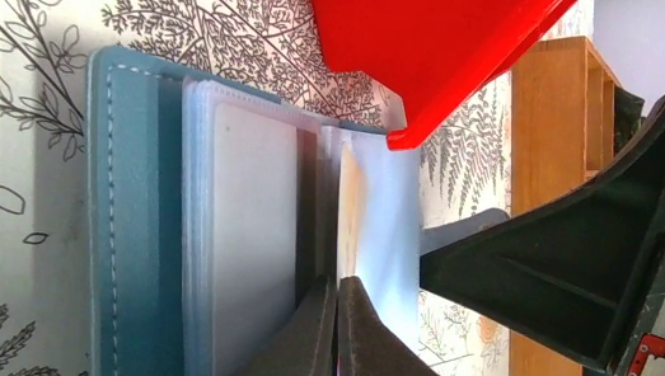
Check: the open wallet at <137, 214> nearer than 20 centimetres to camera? Yes
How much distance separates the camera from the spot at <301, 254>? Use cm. Around 14.6 centimetres
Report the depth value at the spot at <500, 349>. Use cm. Around 36.4 centimetres
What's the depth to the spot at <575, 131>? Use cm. Around 35.6 centimetres
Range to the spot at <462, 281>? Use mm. Around 217 millimetres
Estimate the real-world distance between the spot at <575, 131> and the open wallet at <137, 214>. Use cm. Around 32.2 centimetres
